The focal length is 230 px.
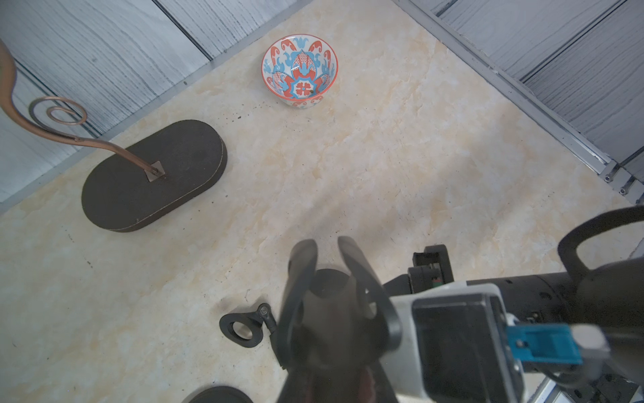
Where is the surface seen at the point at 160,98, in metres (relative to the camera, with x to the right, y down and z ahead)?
(-0.311, -0.198, 0.413)

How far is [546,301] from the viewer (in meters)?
0.13

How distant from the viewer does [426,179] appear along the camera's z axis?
1.209 ft

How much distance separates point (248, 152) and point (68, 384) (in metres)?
0.38

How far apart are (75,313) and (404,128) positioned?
0.56m

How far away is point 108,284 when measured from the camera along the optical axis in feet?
1.07

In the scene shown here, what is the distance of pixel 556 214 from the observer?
1.168ft

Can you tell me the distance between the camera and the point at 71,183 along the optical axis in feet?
1.19

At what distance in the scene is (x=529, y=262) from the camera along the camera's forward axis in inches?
13.31

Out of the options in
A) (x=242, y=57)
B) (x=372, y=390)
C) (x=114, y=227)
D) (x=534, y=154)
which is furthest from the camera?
(x=242, y=57)

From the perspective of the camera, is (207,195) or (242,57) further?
(242,57)

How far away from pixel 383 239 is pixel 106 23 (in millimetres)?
494

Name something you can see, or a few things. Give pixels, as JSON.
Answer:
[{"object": "pole", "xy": [91, 142]}]

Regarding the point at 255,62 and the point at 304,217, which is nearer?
the point at 304,217

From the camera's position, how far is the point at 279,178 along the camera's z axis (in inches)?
14.46

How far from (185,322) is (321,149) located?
314 millimetres

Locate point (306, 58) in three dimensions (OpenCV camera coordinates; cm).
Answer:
(-4.0, -25.2, 39.1)

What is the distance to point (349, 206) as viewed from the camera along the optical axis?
1.171 ft
